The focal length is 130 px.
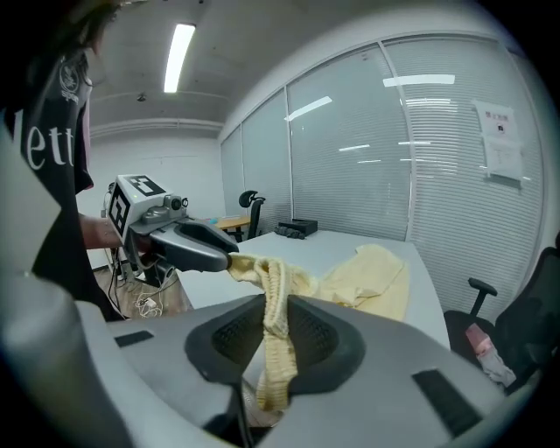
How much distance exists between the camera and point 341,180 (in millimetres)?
966

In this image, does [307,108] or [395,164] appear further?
[307,108]

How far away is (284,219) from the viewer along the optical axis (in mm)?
1518

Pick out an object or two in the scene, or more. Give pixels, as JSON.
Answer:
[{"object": "band", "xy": [272, 302]}]

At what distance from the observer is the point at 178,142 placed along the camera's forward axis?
80.66 inches

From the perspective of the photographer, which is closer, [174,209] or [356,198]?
[174,209]

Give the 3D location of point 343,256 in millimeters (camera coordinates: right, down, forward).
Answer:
(291, 138, 578)

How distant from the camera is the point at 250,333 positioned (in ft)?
0.257

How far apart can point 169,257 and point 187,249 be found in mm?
31

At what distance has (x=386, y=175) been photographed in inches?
28.36

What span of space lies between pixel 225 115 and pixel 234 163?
119.0 centimetres

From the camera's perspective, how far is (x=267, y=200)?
168.9 cm

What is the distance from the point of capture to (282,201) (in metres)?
1.494

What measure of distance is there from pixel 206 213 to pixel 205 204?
0.189m

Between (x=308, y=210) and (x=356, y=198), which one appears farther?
(x=308, y=210)

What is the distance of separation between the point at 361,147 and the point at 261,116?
1.403 metres

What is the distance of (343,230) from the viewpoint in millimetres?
1040

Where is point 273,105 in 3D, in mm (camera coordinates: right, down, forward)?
(-94, -1474, 1264)
